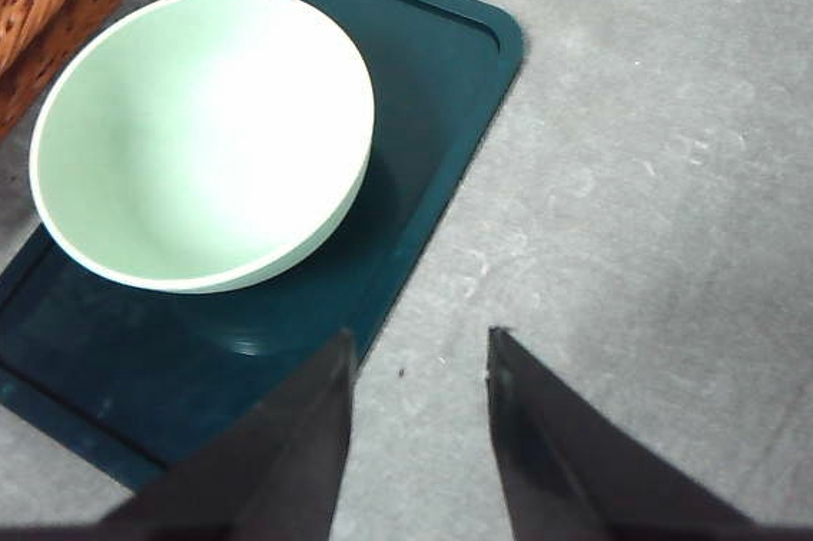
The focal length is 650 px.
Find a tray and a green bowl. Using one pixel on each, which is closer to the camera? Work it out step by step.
Tray: at (130, 375), depth ≈ 27.3 cm
Green bowl: at (201, 143), depth ≈ 30.8 cm
Compare the depths: 27.3 < 30.8
Answer: tray
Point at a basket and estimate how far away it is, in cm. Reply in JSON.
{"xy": [26, 7], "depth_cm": 28.4}
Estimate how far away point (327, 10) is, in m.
0.35
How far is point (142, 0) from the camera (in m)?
0.36
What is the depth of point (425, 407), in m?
0.26
